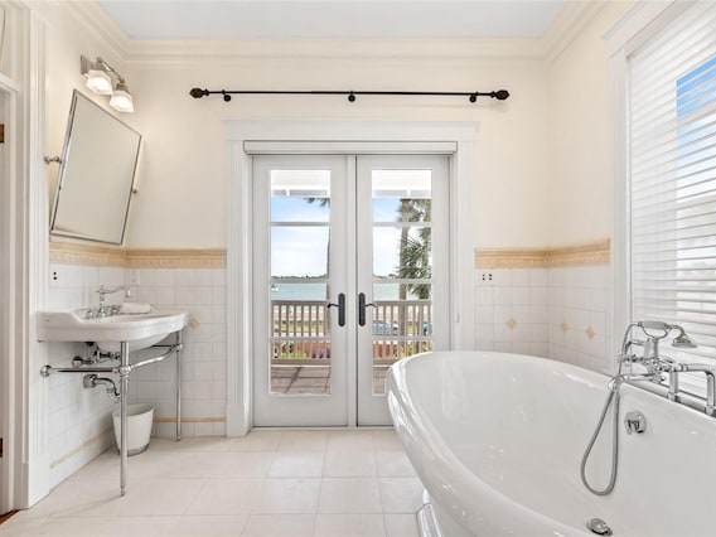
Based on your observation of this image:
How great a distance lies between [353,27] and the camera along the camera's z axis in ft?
7.87

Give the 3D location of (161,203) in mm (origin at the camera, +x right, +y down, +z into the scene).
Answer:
(-1321, -438, 2588)

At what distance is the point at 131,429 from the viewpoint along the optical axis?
2.31 m

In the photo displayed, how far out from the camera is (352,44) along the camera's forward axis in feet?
8.27

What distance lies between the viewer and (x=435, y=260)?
272cm

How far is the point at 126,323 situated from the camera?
1.88 metres

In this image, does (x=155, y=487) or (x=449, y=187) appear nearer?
(x=155, y=487)

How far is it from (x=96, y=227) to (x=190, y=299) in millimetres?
691

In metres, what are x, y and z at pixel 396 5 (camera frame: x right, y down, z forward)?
(0.22, -1.52, 2.21)

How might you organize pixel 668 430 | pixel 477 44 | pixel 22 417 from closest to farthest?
pixel 668 430, pixel 22 417, pixel 477 44

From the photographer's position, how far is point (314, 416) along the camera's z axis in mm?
2712

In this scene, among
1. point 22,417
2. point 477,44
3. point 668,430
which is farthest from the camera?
point 477,44

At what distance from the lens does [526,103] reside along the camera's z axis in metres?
2.59

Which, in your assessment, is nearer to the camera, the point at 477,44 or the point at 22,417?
the point at 22,417

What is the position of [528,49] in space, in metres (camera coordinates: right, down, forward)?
(1.14, -1.46, 2.53)

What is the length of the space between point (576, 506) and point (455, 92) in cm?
239

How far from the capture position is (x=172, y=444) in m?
2.46

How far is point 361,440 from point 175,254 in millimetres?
1751

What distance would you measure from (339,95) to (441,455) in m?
2.33

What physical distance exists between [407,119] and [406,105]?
0.33 ft

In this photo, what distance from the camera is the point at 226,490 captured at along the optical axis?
6.33 ft

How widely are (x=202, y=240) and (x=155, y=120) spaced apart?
868 millimetres
